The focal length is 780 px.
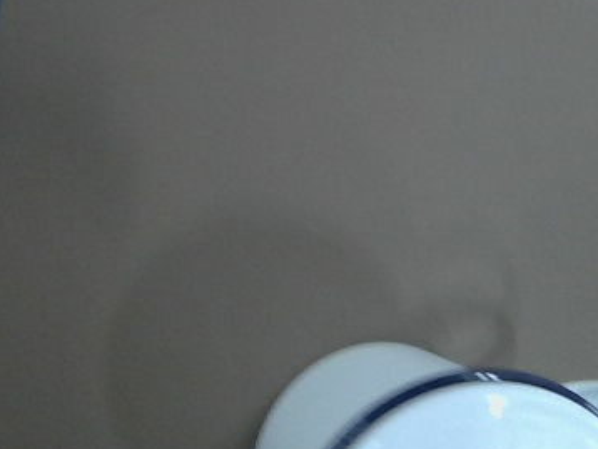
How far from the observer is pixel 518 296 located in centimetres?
32.9

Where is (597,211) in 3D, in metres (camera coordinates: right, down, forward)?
(0.129, -0.006, 0.337)

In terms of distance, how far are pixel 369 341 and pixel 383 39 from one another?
124 mm

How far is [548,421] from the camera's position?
0.703ft

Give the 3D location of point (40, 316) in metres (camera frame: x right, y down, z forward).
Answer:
(-0.096, 0.034, 0.292)

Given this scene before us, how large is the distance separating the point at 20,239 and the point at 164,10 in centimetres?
10.4

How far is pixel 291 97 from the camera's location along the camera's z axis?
311 mm

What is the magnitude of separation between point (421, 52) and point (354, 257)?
0.297ft

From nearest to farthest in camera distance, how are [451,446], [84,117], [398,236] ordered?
[451,446] < [84,117] < [398,236]

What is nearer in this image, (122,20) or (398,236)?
(122,20)

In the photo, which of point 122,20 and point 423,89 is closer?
point 122,20

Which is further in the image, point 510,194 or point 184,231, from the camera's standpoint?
point 510,194

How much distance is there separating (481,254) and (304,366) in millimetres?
87

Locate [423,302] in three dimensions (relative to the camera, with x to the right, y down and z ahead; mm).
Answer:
(51, 32, 321)

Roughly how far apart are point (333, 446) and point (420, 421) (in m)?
0.025

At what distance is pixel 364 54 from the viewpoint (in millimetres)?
318

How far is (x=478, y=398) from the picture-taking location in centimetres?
21.1

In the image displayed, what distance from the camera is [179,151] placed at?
302mm

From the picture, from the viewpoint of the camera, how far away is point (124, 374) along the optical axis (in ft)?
0.977

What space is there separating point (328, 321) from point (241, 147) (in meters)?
0.077

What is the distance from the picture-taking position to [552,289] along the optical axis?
0.332 meters

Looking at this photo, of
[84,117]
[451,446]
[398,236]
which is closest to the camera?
[451,446]

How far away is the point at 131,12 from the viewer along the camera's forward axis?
29.9 centimetres
